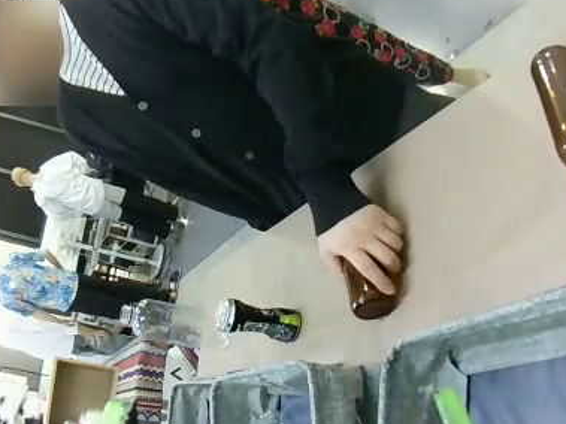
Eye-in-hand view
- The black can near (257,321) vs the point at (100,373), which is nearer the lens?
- The black can near (257,321), by the look of it.
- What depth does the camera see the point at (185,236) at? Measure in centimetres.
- Its depth is about 429.2 cm.
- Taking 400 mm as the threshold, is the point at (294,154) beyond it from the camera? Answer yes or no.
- Yes
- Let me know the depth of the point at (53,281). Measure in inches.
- Around 152.7 in.
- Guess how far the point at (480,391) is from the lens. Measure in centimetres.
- About 48.3 cm from the camera.
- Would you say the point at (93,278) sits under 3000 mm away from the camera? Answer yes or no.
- No
